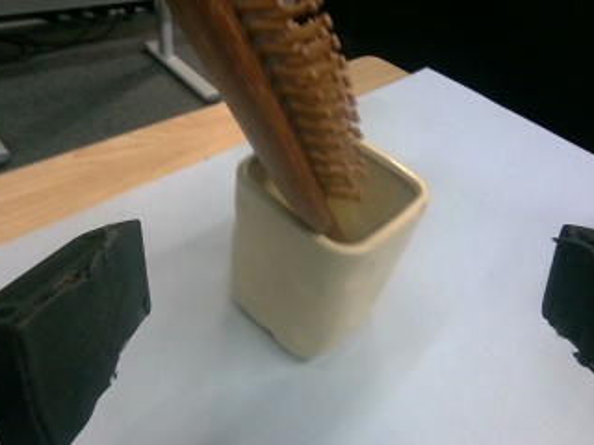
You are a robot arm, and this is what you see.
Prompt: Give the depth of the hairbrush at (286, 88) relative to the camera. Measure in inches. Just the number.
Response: 4.8

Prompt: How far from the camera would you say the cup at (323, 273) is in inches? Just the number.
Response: 7.3

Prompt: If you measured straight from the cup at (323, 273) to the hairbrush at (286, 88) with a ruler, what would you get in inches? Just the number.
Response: 3.6

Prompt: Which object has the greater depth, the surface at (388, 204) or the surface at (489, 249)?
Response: surface at (489, 249)

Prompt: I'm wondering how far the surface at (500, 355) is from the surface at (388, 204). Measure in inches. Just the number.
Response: 5.6

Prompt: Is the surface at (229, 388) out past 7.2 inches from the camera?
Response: yes

